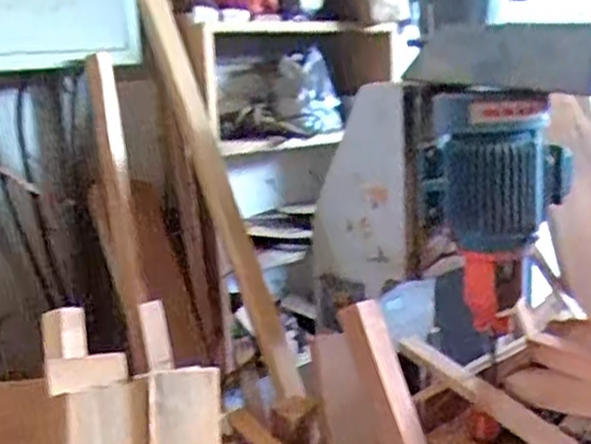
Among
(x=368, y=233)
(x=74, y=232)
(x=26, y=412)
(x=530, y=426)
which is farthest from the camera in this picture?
(x=74, y=232)

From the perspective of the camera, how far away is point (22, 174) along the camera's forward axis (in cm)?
147.5

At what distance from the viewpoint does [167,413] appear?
95.2 centimetres

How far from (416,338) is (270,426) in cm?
41.4

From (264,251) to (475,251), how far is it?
1.782 feet

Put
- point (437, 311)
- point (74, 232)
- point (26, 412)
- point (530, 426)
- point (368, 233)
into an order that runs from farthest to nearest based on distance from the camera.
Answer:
point (74, 232) → point (437, 311) → point (368, 233) → point (530, 426) → point (26, 412)

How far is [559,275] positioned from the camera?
89.77 inches

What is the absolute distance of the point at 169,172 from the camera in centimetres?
156.5

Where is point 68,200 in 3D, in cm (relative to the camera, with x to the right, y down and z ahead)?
(-47.5, -4.4, 157.4)

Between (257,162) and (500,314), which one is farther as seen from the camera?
(257,162)

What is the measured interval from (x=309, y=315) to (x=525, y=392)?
2.097 ft

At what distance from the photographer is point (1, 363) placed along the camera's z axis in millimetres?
1719

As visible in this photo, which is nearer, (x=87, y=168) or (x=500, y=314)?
(x=500, y=314)

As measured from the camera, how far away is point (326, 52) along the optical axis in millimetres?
1874

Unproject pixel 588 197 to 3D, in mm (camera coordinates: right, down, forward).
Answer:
(927, -77, 2319)

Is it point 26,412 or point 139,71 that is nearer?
point 26,412

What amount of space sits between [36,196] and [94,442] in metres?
0.700

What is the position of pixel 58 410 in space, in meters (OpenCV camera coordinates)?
(-0.295, 0.235, 0.939)

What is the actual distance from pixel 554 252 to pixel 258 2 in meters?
1.206

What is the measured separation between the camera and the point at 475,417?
1.254 meters

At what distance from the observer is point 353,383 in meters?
1.187

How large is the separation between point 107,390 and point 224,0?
0.934 metres

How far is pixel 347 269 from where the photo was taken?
53.09 inches
